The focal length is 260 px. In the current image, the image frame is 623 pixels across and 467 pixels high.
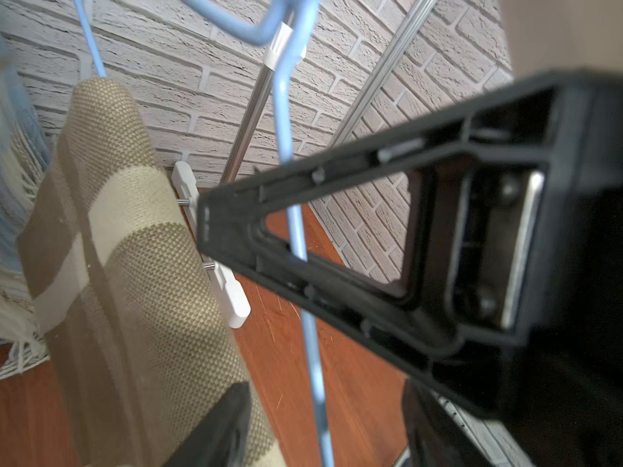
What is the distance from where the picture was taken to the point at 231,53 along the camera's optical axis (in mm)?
524

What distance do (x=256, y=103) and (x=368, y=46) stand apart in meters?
0.430

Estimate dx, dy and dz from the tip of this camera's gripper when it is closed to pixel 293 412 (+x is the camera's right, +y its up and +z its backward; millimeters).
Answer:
(-37, -241, -362)

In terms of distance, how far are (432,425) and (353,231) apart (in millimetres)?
770

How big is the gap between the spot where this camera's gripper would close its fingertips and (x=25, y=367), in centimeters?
44.4

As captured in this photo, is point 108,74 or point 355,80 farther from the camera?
point 355,80

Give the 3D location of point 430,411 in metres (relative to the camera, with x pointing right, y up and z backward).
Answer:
(0.034, -0.047, -0.071)

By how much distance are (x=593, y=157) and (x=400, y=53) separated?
77.1cm

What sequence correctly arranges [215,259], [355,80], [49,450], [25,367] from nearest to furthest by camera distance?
[215,259], [49,450], [25,367], [355,80]

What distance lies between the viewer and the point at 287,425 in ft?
1.437

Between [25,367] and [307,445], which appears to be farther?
[307,445]

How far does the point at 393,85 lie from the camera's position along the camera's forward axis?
69.5 cm

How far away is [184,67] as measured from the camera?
1.656 ft

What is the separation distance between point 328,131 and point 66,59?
1.849 feet

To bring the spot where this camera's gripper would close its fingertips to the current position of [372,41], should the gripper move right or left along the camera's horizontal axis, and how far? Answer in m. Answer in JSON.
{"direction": "right", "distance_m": 0.144}

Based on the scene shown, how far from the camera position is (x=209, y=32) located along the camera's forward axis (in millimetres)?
481

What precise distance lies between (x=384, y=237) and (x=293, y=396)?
1.490 feet

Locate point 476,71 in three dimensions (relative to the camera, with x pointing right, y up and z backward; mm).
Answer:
(357, 329, -553)

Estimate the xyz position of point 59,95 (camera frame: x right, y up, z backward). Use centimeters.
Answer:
(-40.3, 20.8, -45.6)

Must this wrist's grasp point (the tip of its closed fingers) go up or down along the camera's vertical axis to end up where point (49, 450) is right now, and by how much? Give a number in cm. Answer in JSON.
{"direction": "down", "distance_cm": 17.6}

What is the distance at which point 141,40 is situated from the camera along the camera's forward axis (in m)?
0.450

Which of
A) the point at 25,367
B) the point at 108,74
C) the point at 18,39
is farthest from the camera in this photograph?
the point at 108,74

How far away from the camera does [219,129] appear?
24.84 inches

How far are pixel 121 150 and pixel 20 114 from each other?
1.323ft

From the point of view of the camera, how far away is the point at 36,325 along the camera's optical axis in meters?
0.326

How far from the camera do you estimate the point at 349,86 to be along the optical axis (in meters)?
0.710

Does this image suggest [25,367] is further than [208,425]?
Yes
